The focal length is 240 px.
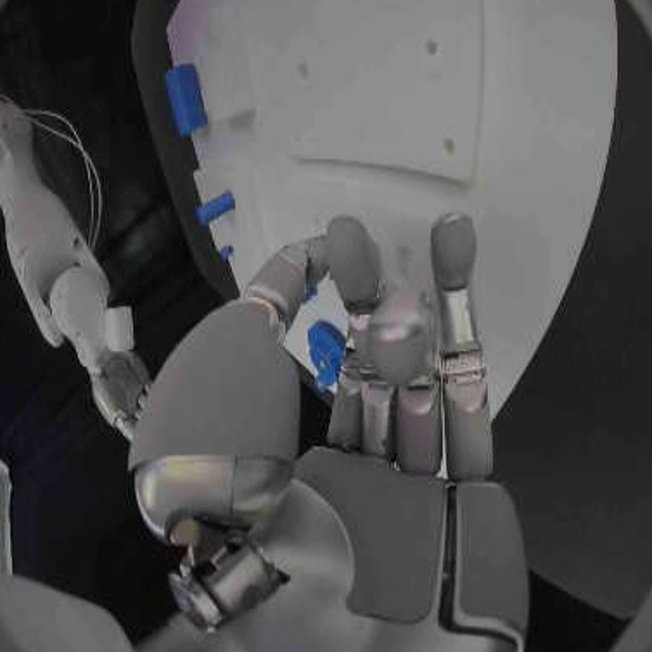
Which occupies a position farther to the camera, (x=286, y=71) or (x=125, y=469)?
(x=125, y=469)

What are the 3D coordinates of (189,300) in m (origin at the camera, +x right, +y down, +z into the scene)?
(-0.797, -0.116, 1.235)

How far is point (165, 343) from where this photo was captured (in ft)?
3.451

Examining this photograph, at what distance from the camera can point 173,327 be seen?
1.111 metres

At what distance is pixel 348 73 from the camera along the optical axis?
0.268 feet

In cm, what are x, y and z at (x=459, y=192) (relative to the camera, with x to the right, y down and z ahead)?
(5.5, -4.3, 8.2)

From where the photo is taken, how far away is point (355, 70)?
79 mm

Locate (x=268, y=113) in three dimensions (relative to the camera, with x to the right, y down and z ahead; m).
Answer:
(-0.037, -0.112, 0.127)

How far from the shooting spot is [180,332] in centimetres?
109.0

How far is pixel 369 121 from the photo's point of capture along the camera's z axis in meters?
0.089

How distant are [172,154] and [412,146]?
469mm

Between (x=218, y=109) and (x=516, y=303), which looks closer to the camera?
(x=516, y=303)

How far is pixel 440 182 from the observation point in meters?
0.085

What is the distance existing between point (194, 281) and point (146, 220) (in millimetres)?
419

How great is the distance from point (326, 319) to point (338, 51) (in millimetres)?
164

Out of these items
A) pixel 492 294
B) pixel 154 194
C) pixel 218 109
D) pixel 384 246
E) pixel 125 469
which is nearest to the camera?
pixel 492 294

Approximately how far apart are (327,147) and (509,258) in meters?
0.098

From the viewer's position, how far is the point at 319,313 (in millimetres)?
216

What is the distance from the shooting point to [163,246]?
3.287 ft

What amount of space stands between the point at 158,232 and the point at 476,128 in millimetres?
1287

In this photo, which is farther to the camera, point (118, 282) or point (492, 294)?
point (118, 282)

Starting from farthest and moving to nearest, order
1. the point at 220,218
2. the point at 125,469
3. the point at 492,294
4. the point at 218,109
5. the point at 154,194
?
the point at 154,194, the point at 125,469, the point at 220,218, the point at 218,109, the point at 492,294

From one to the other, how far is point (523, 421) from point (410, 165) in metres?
0.132
